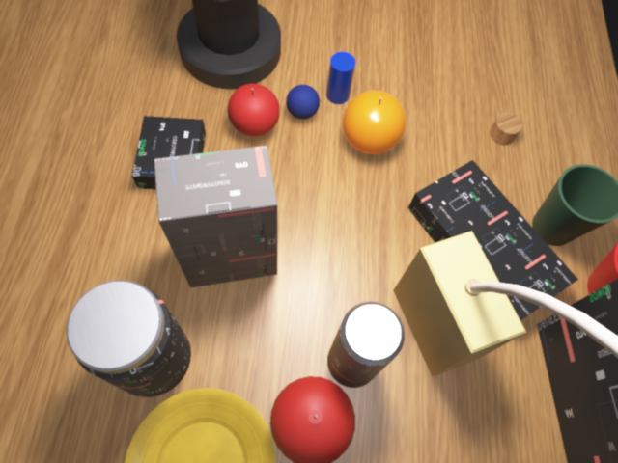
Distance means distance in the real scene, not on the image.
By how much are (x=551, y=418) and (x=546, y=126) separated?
37.0 cm

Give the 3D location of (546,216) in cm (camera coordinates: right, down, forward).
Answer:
(26.6, -1.7, 58.1)

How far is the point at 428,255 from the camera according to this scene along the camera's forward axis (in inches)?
18.15

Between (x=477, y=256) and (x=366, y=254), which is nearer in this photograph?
(x=477, y=256)

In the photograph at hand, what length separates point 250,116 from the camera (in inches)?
23.84

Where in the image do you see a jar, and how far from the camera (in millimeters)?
(128, 339), 401 millimeters

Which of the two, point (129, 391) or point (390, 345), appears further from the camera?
point (129, 391)

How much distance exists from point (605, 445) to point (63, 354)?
520 mm

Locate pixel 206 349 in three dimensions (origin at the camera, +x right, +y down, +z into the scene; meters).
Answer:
(-0.107, 0.123, 0.539)

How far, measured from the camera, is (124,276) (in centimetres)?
56.8

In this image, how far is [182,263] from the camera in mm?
500

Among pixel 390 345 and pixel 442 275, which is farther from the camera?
pixel 442 275

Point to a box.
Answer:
[219,214]

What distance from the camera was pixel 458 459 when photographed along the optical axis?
1.668ft

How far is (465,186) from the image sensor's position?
59.4cm

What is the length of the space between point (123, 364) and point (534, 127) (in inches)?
22.74

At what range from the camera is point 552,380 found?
0.537m

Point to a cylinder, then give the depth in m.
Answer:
[340,77], 0.635 m

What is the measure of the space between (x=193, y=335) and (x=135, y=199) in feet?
0.590

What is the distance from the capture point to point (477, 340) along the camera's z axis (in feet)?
1.415
